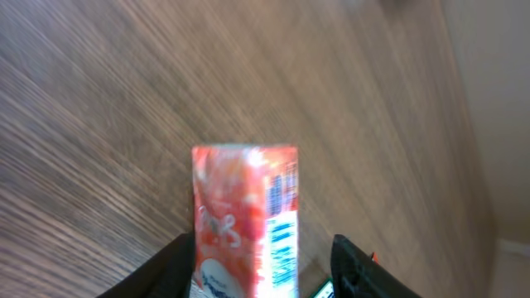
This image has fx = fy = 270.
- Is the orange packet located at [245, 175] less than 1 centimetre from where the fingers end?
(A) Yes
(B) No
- B
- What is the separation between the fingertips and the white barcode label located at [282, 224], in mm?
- 12 millimetres.
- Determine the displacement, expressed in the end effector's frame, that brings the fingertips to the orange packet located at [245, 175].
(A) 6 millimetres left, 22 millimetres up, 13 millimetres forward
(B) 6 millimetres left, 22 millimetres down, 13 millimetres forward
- A
